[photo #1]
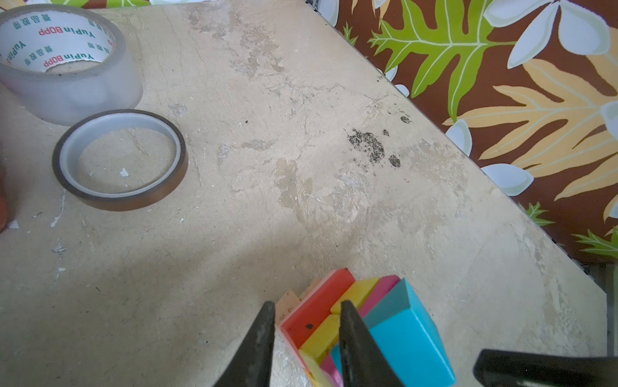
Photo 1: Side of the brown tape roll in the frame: left.
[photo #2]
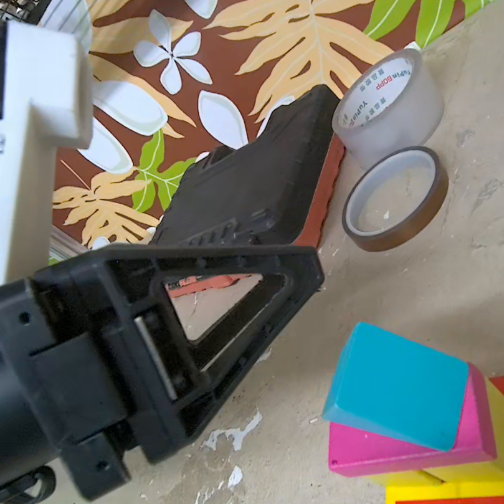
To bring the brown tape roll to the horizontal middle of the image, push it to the left.
